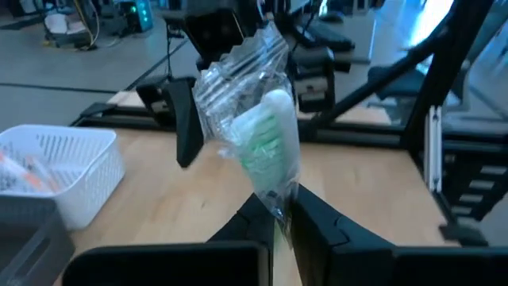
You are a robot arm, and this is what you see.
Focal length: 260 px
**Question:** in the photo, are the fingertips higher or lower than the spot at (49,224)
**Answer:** The fingertips are higher in the photo.

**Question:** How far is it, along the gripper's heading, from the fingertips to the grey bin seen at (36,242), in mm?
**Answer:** Approximately 131 mm.

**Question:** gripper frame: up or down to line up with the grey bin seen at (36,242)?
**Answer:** For pointing at the grey bin seen at (36,242), the required vertical shift in the gripper's own frame is down.

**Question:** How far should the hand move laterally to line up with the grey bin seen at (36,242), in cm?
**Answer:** For the grey bin seen at (36,242): 25.5 cm to the left.

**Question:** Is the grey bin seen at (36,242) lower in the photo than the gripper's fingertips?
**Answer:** Yes.

